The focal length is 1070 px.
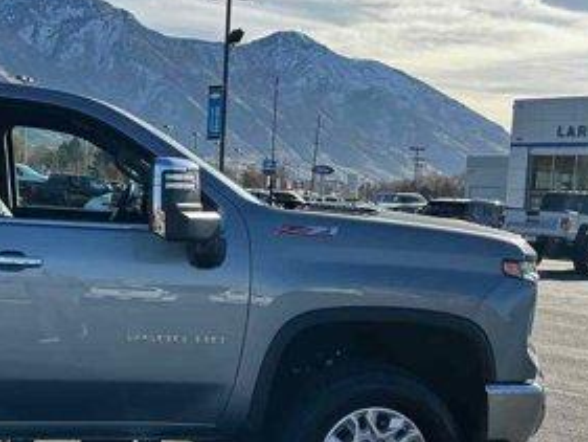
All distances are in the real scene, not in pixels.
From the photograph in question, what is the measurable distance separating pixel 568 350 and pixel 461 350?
678 cm

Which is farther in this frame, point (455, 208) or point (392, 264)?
point (455, 208)

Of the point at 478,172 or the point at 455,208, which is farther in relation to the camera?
the point at 478,172

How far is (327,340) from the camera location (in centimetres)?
512

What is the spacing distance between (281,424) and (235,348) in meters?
0.51

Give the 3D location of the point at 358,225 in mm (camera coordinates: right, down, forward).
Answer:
(300, 22, 5037)

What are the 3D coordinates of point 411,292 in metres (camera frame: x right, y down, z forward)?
(0.54, 0.33, 4.99)

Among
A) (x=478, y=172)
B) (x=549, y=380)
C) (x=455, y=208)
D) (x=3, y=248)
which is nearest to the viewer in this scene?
(x=3, y=248)

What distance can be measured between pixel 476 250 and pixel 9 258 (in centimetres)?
217

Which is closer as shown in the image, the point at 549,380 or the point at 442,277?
the point at 442,277

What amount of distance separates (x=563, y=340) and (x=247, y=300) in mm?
8377

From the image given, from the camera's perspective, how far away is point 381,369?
16.6ft

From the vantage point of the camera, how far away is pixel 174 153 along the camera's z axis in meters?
4.94

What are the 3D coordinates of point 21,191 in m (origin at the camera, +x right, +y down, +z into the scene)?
(-1.39, -0.15, 5.40)

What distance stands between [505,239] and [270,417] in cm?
142

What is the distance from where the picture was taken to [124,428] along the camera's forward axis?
4.77m

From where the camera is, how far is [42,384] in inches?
181

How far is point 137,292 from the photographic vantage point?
4651 millimetres

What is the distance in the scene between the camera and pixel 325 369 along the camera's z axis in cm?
510

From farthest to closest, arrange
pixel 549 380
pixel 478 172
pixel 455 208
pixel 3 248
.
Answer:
1. pixel 478 172
2. pixel 455 208
3. pixel 549 380
4. pixel 3 248

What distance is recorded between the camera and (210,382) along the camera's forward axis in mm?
4790

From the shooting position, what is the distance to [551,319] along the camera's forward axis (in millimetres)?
14570

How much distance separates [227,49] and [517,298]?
2517 centimetres
